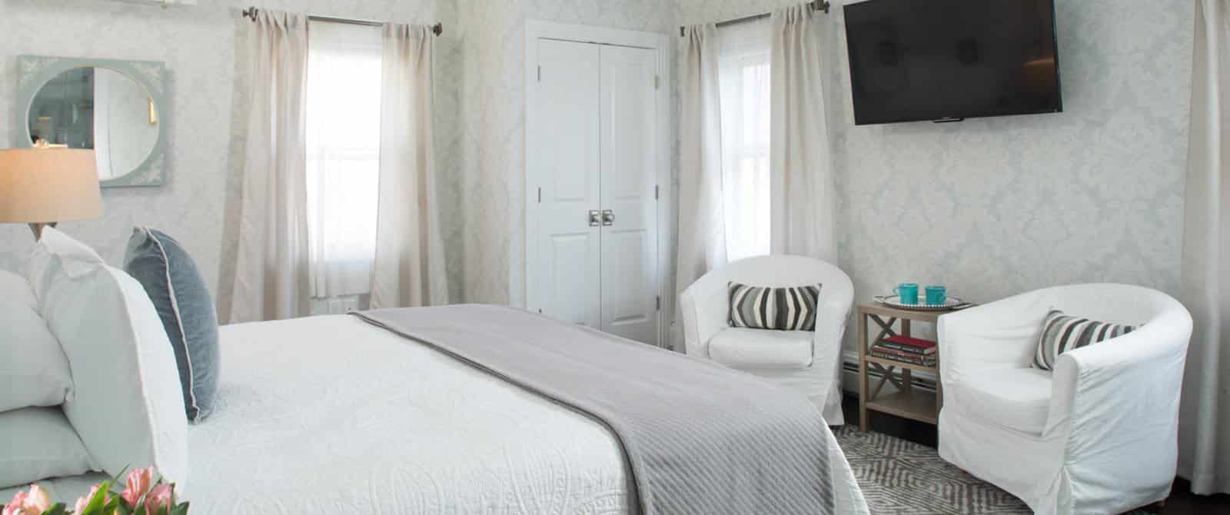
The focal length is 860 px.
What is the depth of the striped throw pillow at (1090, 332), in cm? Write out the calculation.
Edges: (1045, 314), (1131, 332)
Actual size ≈ 30.9 cm
Apparent size = √((1131 - 1045)² + (332 - 314)²) = 88 px
Distance from the camera = focal length · actual size / apparent size = 860 · 30.9 / 88 = 302.0 cm
